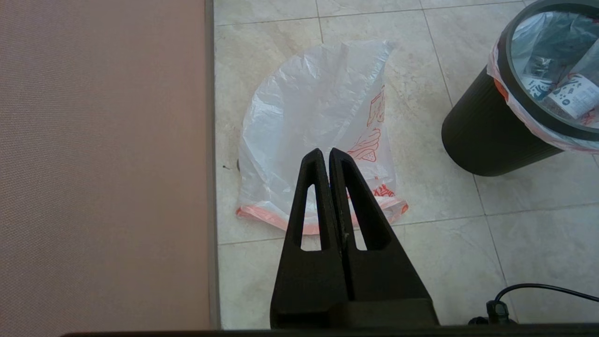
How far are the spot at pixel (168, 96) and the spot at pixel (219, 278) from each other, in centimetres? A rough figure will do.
Approximately 38cm.
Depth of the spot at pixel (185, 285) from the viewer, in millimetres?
Approximately 470mm.
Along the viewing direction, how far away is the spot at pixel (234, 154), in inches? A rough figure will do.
Approximately 29in.
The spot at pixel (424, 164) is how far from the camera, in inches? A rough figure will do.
Approximately 29in.
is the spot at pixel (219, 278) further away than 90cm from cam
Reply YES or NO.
NO.
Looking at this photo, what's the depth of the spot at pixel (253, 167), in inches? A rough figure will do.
Approximately 25in.
